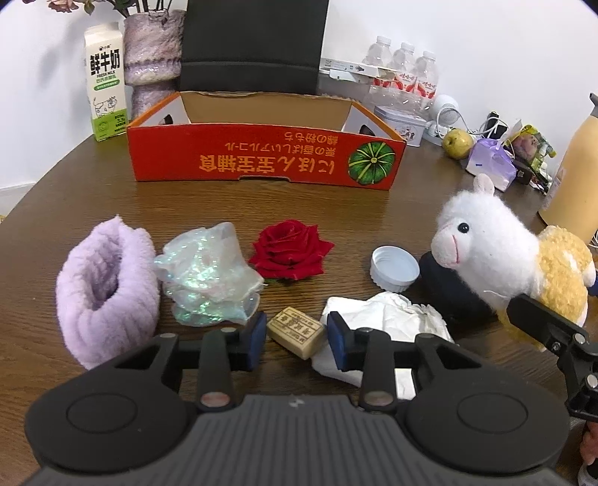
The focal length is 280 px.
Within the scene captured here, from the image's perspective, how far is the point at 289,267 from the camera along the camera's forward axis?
0.628 ft

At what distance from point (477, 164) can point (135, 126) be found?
58.7 cm

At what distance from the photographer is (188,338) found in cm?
16.0

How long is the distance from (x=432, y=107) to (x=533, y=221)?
366 mm

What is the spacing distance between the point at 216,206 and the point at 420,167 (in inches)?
14.07

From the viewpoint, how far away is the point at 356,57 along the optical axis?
1.709ft

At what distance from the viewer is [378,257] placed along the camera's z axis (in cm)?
22.0

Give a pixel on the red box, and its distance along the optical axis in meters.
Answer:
[265,159], 0.299 meters

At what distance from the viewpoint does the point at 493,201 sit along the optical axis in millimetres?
135

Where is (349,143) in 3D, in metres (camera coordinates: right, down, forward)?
(0.058, -0.119, 0.295)

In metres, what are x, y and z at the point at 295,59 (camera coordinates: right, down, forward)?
(-0.005, -0.342, 0.419)

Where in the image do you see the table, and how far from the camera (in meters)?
[429, 194], 0.364 meters

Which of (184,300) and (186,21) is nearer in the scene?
(184,300)

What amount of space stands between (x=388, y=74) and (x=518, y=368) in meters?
0.502

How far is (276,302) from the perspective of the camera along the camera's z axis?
19.3 cm

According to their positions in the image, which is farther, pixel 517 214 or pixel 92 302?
pixel 517 214

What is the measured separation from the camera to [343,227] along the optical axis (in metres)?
0.272

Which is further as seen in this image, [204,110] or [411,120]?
[411,120]

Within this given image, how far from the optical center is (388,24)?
0.461 metres

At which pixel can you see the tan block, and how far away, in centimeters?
[296, 332], 14.7 centimeters
